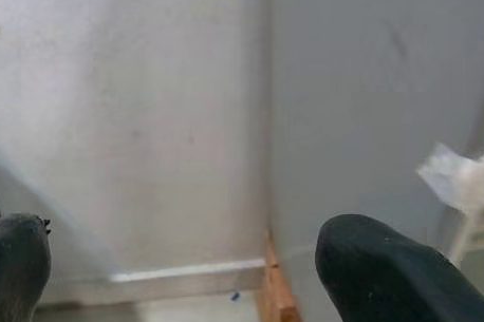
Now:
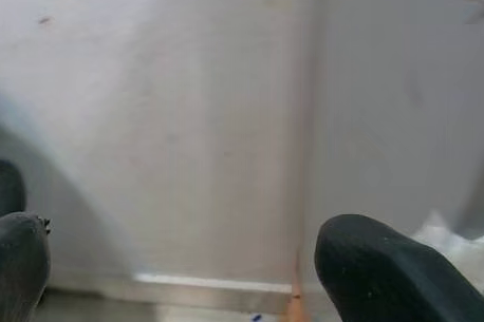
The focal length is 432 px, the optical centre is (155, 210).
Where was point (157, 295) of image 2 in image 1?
[136, 292]
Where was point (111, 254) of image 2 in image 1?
[85, 260]
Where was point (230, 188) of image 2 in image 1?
[196, 174]
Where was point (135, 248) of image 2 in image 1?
[109, 250]
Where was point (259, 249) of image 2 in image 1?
[229, 229]
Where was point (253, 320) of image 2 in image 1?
[232, 299]
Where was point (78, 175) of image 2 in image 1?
[43, 185]
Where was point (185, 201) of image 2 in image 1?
[154, 194]
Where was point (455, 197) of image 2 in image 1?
[461, 125]
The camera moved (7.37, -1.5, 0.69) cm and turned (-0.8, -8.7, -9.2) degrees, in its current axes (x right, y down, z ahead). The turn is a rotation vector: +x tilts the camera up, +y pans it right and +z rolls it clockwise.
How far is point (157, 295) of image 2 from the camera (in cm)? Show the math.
Match in image 1: (136, 292)
Lens distortion: small
Corrected for the turn = (136, 292) rotated by (0.8, 8.7, 9.2) degrees = (189, 287)
Disparity in x = 189 - 157 = 32 px
Pixels from centre = 189 - 155 = 34 px
Depth = (focal length · move right - pixels from centre · move ahead) / disparity = (432 · 7.37 - 34 · 0.69) / 32 = (3183.84 - 23.46) / 32 = 3160.38 / 32 = 98.8 cm
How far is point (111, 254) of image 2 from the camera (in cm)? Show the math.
Match in image 1: (85, 260)
Lens distortion: small
Corrected for the turn = (85, 260) rotated by (0.8, 8.7, 9.2) degrees = (145, 247)
Disparity in x = 145 - 111 = 34 px
Pixels from centre = 145 - 155 = -10 px
Depth = (focal length · move right - pixels from centre · move ahead) / disparity = (432 · 7.37 - (-10) · 0.69) / 34 = (3183.84 - (-6.9)) / 34 = 3190.74 / 34 = 93.8 cm
